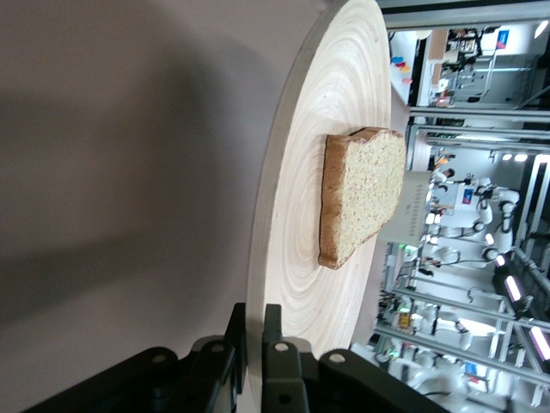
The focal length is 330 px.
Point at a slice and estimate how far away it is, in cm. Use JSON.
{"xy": [363, 171], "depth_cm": 25.6}
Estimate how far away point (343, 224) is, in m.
0.242
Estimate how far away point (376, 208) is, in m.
0.298
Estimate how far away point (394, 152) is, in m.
0.303
